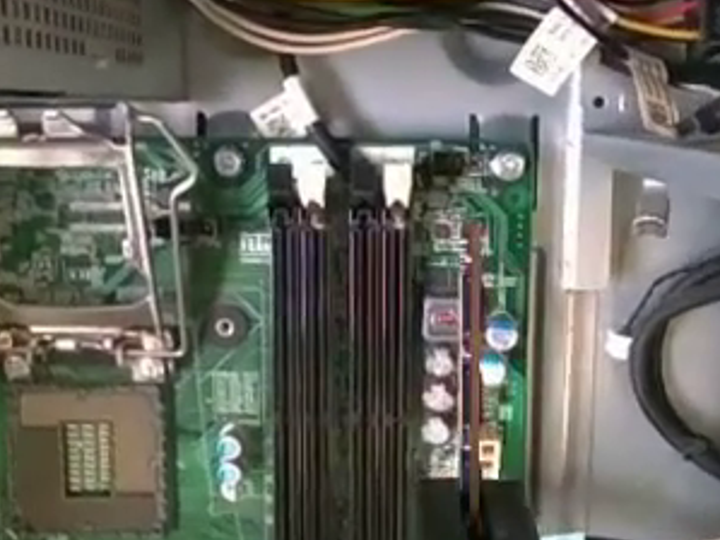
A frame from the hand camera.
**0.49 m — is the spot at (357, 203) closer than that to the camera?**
yes

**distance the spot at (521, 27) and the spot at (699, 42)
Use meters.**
0.045 m

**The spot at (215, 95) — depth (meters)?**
0.255 m

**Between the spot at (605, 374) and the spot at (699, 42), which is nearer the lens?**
the spot at (699, 42)

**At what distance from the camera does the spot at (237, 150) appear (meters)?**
0.247 m

